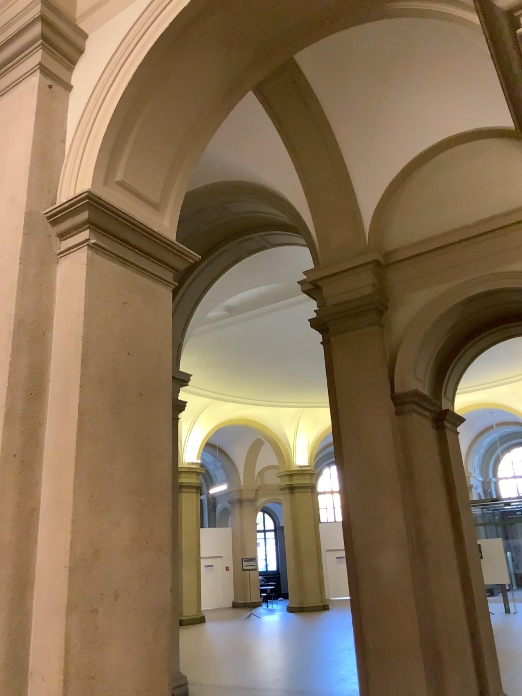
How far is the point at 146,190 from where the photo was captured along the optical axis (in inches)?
112

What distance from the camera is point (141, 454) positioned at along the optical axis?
8.01 ft

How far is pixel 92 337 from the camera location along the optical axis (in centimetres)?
238

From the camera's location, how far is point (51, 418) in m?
2.23

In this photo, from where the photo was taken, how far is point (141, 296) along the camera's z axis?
8.78ft

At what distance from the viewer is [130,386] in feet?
8.17

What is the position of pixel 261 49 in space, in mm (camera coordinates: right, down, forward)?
(6, -1413, 2801)

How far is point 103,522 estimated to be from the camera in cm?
219

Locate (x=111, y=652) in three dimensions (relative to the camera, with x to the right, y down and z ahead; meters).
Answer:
(-0.53, 1.11, 2.07)

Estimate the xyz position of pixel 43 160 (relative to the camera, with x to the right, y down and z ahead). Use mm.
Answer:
(-991, -826, 2650)

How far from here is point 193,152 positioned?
3.02 m

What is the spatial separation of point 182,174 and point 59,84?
2.29 ft

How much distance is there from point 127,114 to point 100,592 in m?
2.05

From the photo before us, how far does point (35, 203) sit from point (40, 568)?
150 centimetres

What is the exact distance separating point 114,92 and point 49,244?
0.75 metres

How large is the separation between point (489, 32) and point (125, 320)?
1.74 metres

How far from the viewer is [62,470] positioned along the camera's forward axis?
7.16ft
